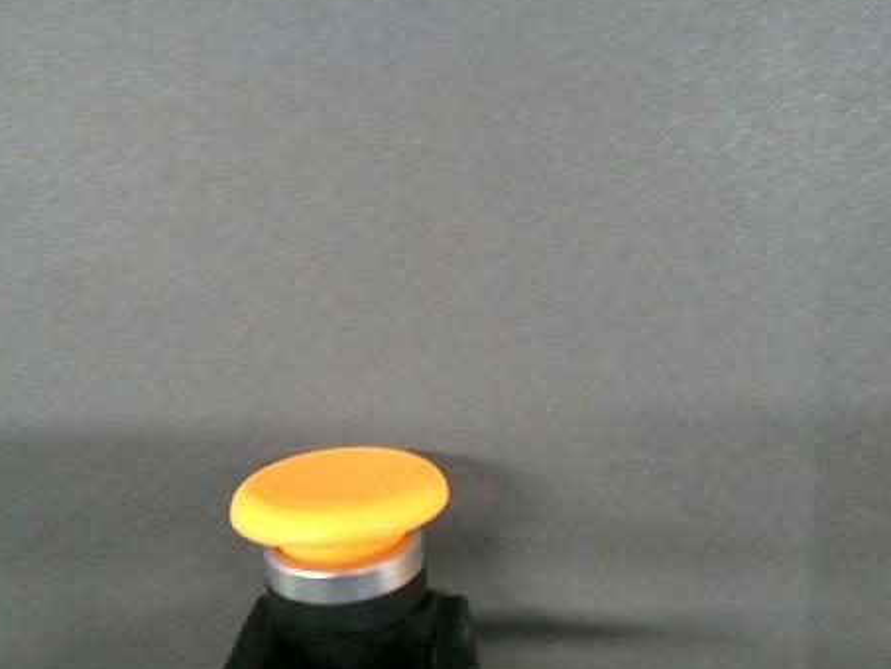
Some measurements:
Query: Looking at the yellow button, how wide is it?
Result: 3.8 centimetres
